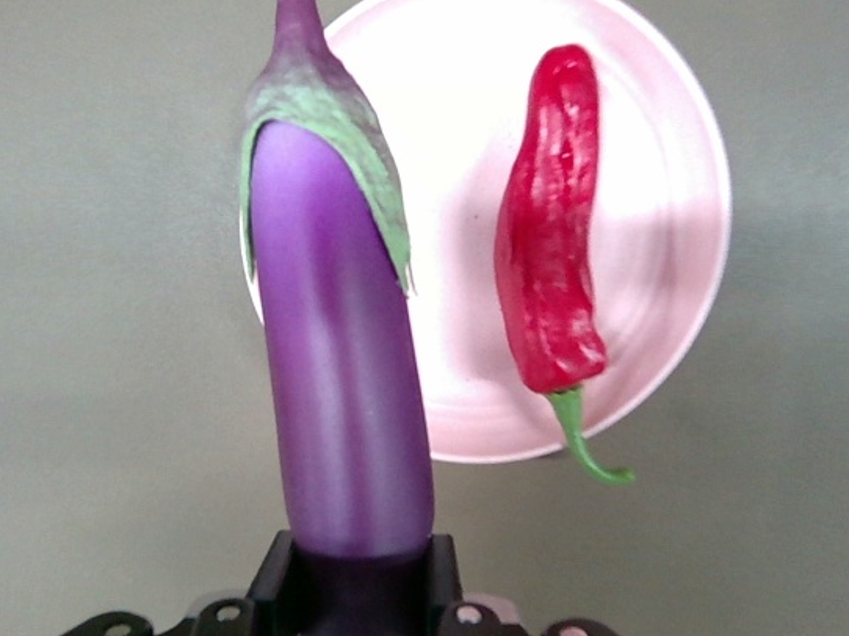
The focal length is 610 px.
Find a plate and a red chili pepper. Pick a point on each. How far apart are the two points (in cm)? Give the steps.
Plate: pixel (444, 52), depth ≈ 24.9 cm
Red chili pepper: pixel (544, 221), depth ≈ 23.5 cm
Offset across the image ≈ 8.3 cm
Depth offset = 24.9 - 23.5 = 1.4 cm
Total distance = √(offset across the image² + depth offset²) = √(8.3² + 1.4²) = 8.4 cm
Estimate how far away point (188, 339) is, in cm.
29.1
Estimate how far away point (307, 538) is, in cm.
14.1
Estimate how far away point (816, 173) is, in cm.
25.8
